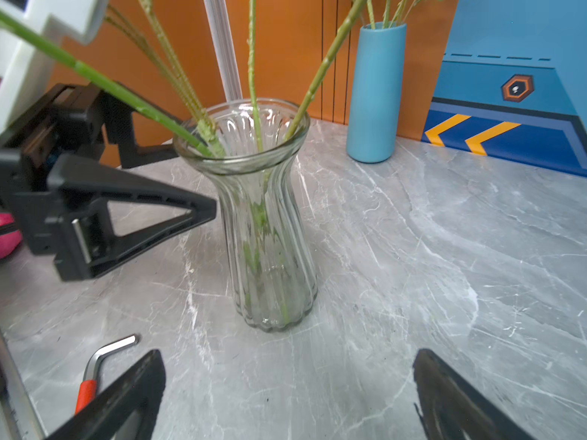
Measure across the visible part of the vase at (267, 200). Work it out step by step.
Physical span ≈ 22.5 cm
Endpoints: (230, 101), (309, 310)
Span in pixels = √((309 − 230)² + (310 − 101)²) = 223 px
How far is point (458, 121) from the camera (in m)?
0.541
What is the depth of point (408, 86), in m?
0.561
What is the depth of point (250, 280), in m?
0.244
